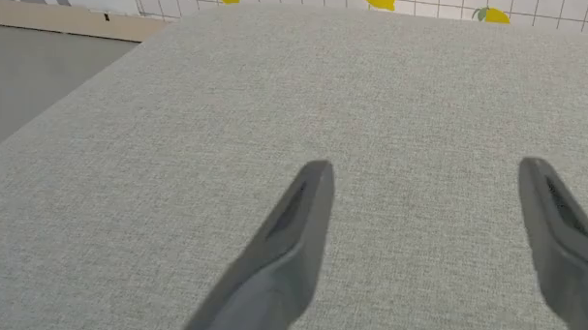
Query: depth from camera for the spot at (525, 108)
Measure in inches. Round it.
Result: Its depth is about 11 in.
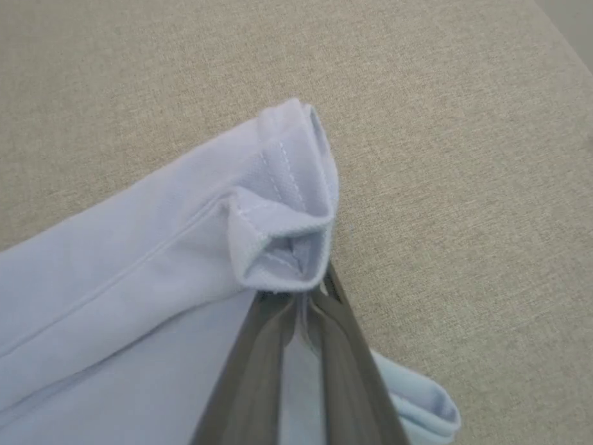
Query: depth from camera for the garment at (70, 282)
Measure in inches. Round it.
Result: Its depth is about 6 in.
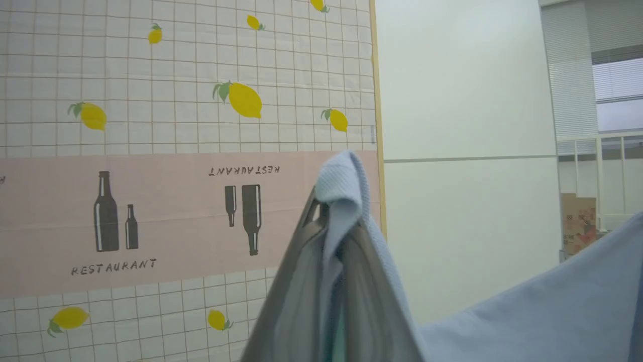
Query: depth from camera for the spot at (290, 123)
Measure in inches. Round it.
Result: Its depth is about 28 in.
